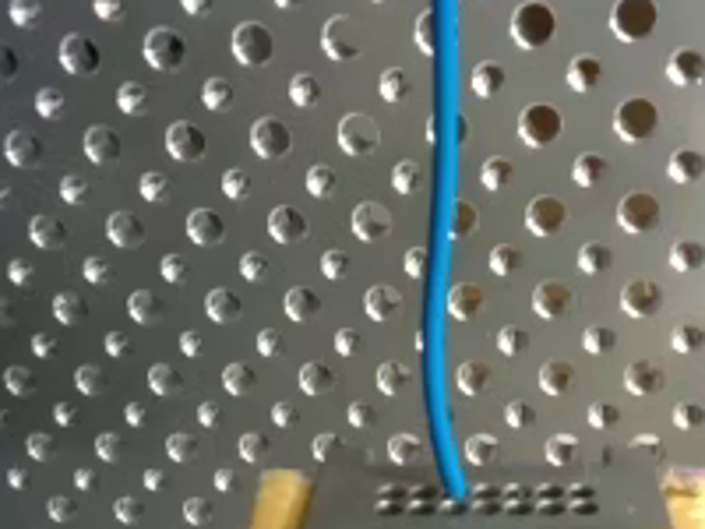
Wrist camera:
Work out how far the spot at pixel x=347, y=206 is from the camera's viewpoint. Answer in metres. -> Roughly 0.243 metres from the viewpoint.
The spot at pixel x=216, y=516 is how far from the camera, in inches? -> Somewhere near 11.3 inches.
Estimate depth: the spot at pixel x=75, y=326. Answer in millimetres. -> Roughly 274 millimetres from the viewpoint.
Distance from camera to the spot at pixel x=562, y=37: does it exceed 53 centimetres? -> no
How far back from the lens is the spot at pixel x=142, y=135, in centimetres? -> Roughly 24.9 centimetres from the viewpoint.
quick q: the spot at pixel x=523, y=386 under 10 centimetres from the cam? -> no
